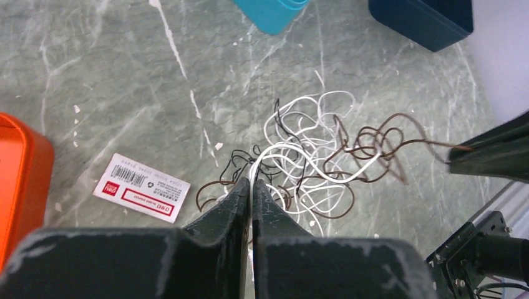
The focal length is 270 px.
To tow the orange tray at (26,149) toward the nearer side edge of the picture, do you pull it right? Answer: no
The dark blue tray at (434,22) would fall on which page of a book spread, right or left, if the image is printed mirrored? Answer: left
